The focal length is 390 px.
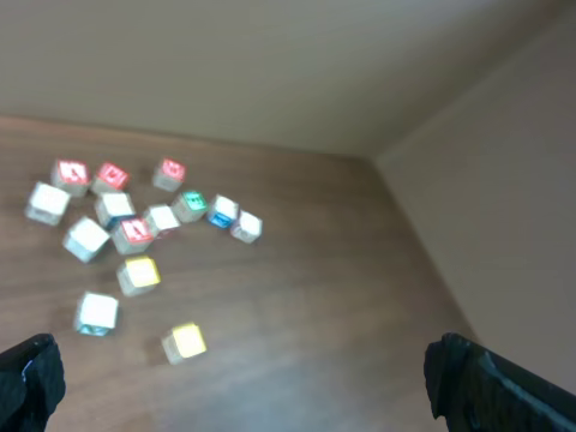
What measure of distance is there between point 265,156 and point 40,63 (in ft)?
1.347

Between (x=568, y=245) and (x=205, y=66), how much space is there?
2.478 ft

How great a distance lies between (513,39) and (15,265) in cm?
92.2

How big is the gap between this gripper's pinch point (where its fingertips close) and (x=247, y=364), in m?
0.411

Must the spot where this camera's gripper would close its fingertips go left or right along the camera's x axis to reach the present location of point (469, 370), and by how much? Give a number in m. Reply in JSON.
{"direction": "right", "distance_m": 0.049}

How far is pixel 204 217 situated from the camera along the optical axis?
1.827 feet

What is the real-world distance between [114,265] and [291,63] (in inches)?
15.11

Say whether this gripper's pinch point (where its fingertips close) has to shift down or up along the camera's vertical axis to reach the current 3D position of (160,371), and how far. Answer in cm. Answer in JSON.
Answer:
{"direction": "down", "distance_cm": 13.1}

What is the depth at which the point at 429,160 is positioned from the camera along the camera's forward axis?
3.212ft

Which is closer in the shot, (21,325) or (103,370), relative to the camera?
(21,325)

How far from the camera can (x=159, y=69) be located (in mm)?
485

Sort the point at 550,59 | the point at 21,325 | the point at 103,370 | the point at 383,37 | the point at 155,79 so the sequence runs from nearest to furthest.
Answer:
the point at 21,325 < the point at 103,370 < the point at 155,79 < the point at 383,37 < the point at 550,59

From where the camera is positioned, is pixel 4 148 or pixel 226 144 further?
pixel 226 144

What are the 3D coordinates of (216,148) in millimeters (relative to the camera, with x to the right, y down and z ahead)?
(-123, -115, 656)

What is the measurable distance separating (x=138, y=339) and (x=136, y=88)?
1.041 feet

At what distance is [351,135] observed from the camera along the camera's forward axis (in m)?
0.880

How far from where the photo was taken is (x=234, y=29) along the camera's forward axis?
482 mm

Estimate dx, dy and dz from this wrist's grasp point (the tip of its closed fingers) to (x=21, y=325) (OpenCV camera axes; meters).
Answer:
(-0.238, 0.068, 0.242)

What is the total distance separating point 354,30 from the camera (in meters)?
0.581

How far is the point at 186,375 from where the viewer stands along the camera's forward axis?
41.7cm

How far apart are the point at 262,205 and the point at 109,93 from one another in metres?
0.289

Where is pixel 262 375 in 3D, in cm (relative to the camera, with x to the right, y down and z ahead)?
(-3.3, 19.7, 48.1)

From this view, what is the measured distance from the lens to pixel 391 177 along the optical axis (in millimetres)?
1036

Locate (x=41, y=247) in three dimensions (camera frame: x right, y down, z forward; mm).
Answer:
(-259, 33, 385)

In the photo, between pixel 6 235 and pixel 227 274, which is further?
pixel 227 274

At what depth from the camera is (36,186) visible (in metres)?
0.415

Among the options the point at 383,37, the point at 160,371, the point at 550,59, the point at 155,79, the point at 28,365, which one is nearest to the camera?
the point at 28,365
